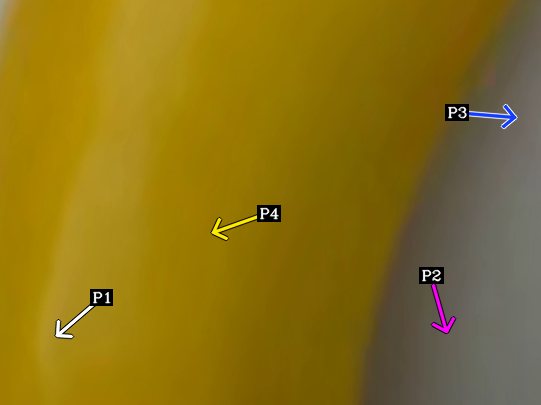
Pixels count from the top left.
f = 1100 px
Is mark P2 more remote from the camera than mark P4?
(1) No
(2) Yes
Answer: 2
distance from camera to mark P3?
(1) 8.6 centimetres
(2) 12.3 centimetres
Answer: 2
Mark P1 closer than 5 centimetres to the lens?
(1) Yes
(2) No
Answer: 2
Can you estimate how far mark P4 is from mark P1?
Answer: 1.5 centimetres
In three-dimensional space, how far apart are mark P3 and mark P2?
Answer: 2.5 centimetres
